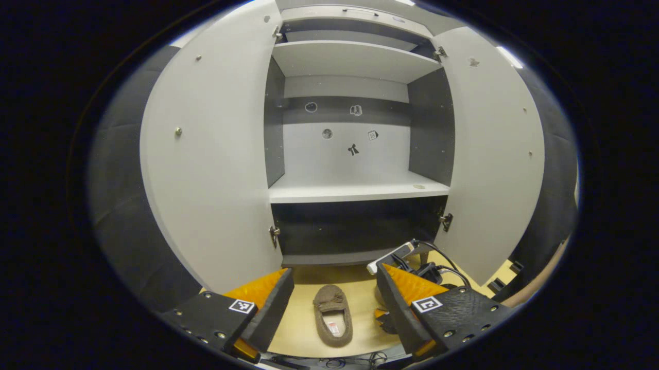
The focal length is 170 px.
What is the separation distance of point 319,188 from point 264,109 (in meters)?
0.270

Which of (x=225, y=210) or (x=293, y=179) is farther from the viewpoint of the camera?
(x=293, y=179)

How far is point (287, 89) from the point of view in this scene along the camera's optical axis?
49.5 centimetres

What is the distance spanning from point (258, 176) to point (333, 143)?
0.344 meters

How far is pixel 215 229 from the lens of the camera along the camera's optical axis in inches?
6.20

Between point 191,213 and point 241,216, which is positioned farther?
point 241,216

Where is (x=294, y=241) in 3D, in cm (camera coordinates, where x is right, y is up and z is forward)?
(-11.9, -20.3, 49.7)

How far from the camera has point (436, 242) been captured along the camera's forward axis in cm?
43.4

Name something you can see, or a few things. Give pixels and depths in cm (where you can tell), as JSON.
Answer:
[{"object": "pale shelf", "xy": [355, 193], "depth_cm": 39.1}, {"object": "bare forearm", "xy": [540, 283]}]

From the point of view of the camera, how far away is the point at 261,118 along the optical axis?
29.1 centimetres

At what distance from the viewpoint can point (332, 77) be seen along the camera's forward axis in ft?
1.624

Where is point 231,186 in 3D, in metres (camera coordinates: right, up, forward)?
(-0.143, 0.001, 0.204)

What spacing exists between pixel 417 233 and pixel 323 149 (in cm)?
48.4

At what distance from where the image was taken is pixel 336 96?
1.709 ft

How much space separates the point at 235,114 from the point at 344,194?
296 mm

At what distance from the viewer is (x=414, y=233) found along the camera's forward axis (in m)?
0.509

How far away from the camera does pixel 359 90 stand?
51.9 cm

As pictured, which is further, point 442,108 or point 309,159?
point 309,159
